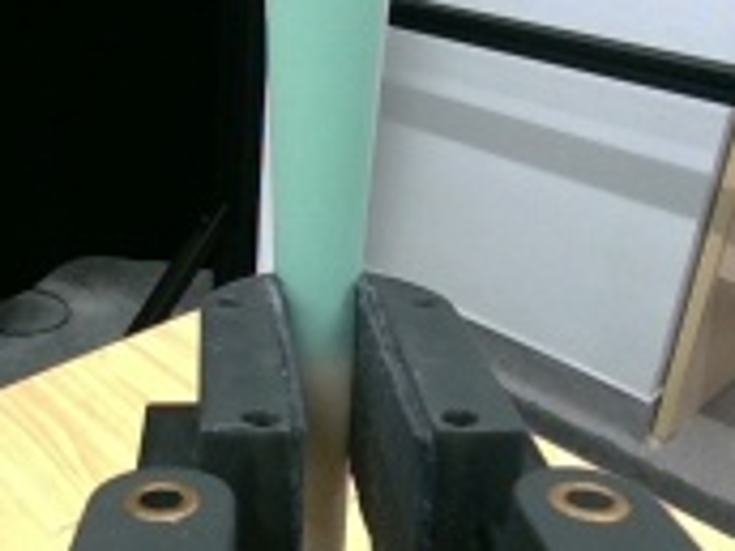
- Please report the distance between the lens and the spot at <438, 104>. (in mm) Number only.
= 1736
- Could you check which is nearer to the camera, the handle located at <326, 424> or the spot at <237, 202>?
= handle located at <326, 424>
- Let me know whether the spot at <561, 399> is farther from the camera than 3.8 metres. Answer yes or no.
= No
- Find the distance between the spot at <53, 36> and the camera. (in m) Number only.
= 1.533
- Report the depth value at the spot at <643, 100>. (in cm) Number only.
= 149.7
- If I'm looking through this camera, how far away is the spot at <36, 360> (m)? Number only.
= 1.599
